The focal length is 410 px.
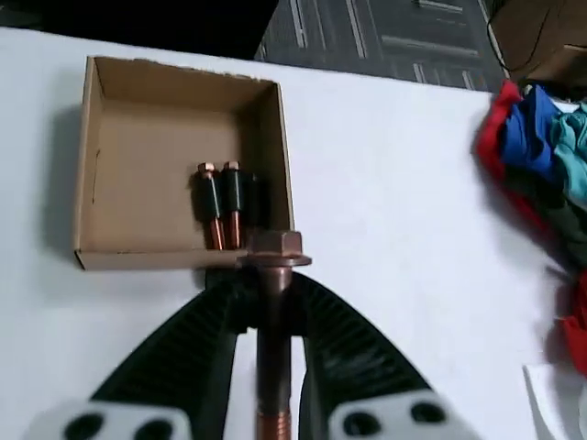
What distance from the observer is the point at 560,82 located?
6.063 feet

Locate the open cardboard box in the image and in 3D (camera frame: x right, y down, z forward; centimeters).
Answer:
[137, 258], at (-11.2, 2.7, 29.4)

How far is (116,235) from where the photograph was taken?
32.7 centimetres

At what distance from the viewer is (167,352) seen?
0.096 metres

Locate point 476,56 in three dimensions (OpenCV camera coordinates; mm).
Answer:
(807, -725, 1842)

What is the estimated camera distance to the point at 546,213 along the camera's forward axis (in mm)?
440

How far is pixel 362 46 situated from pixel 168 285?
1.543m

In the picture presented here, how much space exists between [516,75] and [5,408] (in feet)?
6.986

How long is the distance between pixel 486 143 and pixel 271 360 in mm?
452

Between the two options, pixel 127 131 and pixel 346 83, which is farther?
pixel 346 83

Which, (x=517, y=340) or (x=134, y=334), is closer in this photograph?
(x=134, y=334)

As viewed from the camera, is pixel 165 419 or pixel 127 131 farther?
pixel 127 131

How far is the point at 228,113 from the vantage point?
40.5cm

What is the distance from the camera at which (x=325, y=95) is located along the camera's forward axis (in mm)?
459

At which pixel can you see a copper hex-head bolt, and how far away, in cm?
(275, 246), 12.7 cm

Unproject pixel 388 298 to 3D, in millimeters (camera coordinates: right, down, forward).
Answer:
(87, 73, 383)

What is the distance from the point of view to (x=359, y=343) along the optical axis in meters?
0.099

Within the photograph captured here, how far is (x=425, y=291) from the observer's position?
39.9 cm

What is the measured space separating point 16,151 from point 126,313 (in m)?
0.154
